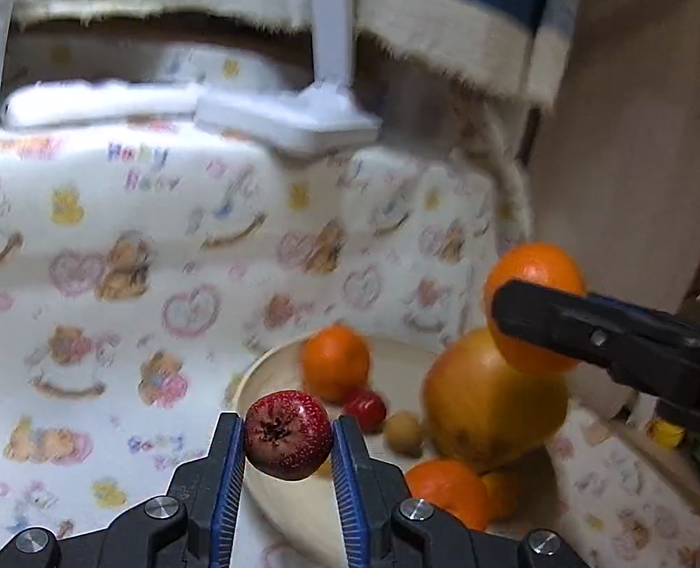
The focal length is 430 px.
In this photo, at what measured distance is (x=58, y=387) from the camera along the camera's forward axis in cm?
18.6

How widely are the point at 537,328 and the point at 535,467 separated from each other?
0.158m

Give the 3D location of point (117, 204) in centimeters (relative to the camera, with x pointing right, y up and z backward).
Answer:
(-10.7, 3.9, -17.9)

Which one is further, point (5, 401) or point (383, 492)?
point (5, 401)

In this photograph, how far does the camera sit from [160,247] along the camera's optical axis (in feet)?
0.669

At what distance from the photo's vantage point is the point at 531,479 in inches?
8.99

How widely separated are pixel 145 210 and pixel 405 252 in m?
0.203

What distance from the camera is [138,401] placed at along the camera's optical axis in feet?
0.706

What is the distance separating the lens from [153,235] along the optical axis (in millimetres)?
198

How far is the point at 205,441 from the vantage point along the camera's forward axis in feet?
0.699

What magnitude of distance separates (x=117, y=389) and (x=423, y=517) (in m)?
0.198

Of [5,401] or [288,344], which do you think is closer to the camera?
[5,401]

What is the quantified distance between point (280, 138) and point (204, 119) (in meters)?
0.053

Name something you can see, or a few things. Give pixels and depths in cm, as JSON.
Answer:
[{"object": "small dark red fruit", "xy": [287, 434], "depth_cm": 11.0}, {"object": "cream plate", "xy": [278, 363], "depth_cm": 26.0}]

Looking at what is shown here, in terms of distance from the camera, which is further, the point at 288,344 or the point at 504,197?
the point at 504,197

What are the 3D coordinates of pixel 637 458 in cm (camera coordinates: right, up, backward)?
(27.5, -15.1, -31.2)

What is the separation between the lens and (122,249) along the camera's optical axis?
0.620ft

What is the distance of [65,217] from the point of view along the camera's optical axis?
0.533 ft
